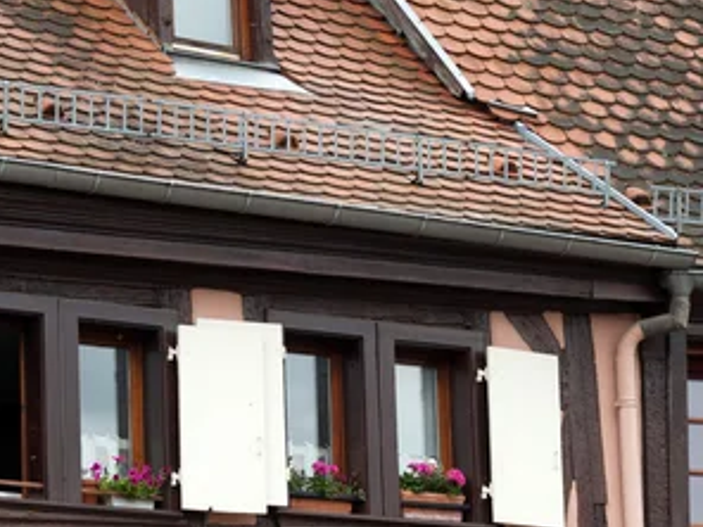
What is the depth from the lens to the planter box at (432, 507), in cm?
2121.9
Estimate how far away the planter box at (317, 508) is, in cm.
2089.1
